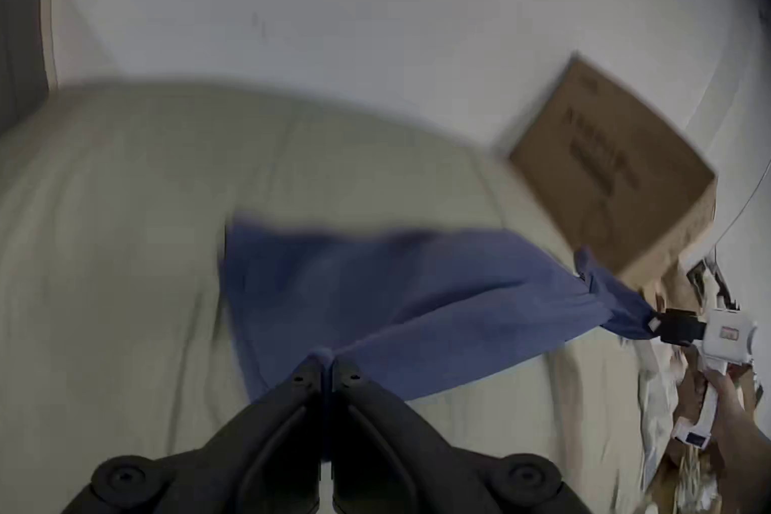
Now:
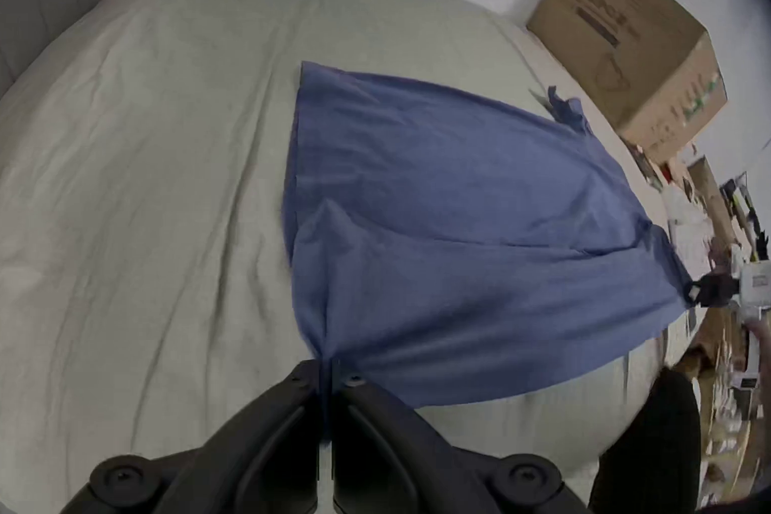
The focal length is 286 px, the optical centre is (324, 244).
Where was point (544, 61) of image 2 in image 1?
[534, 215]
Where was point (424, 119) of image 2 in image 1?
hidden
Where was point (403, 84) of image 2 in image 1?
hidden
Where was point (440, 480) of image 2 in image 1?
on the gripper
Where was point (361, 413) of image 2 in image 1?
on the gripper
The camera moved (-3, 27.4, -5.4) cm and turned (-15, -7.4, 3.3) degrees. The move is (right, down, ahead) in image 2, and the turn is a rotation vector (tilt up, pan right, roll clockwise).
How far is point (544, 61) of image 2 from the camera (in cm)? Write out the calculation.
Same point in image 1: (534, 215)
Lens distortion: too large to triangulate
Depth ≈ 53.9 cm
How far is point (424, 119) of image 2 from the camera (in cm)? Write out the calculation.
Same point in image 1: hidden, so can't triangulate
Depth ≈ 29.1 cm
